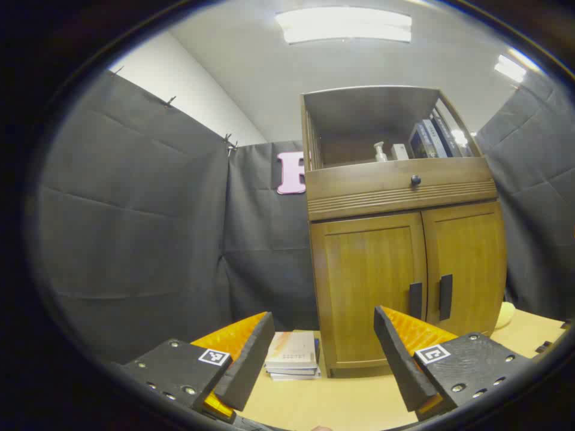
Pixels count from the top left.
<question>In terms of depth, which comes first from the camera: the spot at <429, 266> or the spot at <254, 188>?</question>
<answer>the spot at <429, 266></answer>
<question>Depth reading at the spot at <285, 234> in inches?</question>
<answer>47.9 inches</answer>
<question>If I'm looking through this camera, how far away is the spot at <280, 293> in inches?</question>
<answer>44.7 inches</answer>
